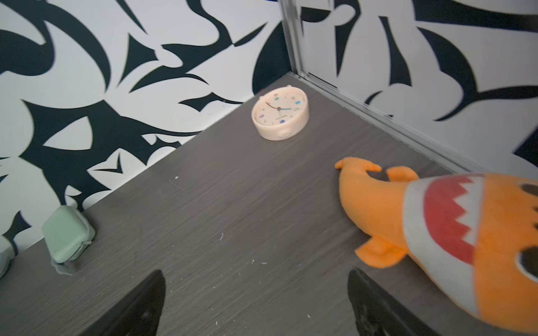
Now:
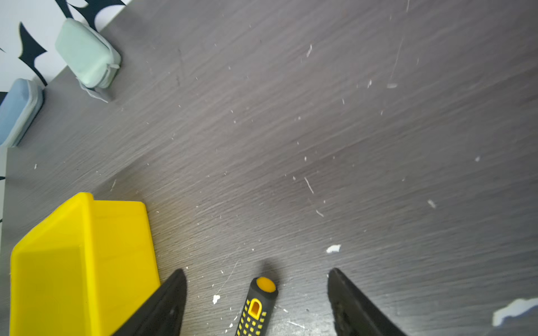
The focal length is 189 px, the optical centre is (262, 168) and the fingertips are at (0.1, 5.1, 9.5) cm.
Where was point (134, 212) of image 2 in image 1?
out of view
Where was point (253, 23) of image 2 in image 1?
[192, 215]
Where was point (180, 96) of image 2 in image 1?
[134, 268]
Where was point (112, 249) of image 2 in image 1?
out of view
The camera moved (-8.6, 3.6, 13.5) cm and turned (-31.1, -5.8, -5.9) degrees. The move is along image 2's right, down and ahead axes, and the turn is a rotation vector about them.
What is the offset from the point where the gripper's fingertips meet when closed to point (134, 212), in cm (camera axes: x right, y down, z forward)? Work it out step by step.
Same point in image 1: out of view, so can't triangulate
Depth by eye ~ 24.4 cm
Right of the camera ~ -16.7 cm
Down from the camera ~ 5.3 cm
Offset = (right, down, depth) - fingertips = (-16.7, 5.3, 24.4) - (0.1, 5.1, 9.5) = (-16.8, 0.2, 14.9) cm
Is that point where the fingertips would close? no
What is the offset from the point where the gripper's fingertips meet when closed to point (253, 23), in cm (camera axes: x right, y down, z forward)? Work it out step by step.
Same point in image 1: (192, 215)
Lens distortion: small, but non-square pixels can throw off triangulation
Depth by eye ~ 23.4 cm
Right of the camera ~ -1.1 cm
Down from the camera ~ -16.8 cm
Offset = (right, down, depth) - fingertips = (-1.1, -16.8, 23.4) - (0.1, 5.1, 9.5) = (-1.2, -21.9, 13.9) cm
Is that point where the fingertips would close? no
